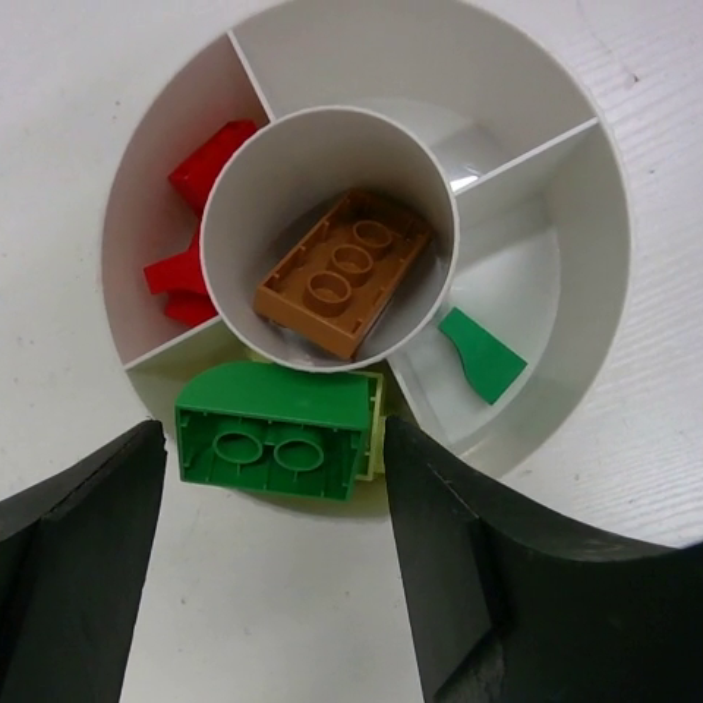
(1) Is the tool tip left of the central cup at (328,154)? True or false?
Solution: True
(2) Is the red bricks at (186,271) rightward of where the gripper currently is? True or false?
Solution: False
(3) Right or left: which way to slide the gripper toward the orange-brown brick at (343,271)?
Solution: Right
(4) How far left/right must the TCP travel to sit in line with the dish at (409,51) in millimeters? Roughly is fine.
Solution: 39 millimetres right
(5) how far the green arched brick at (270,457) from gripper fingers
I need it in millimeters. Roughly is fine.
Solution: Around 10 millimetres
(6) If the hand keeps moving straight where it points, how far until the fingertips are level with the red bricks at (186,271) in millimeters? Roughly is fine.
Solution: Around 60 millimetres
(7) How far past the fingertips, in the pointing direction, is the central cup at (328,154) in millimeters? Roughly is fine.
Solution: Around 58 millimetres
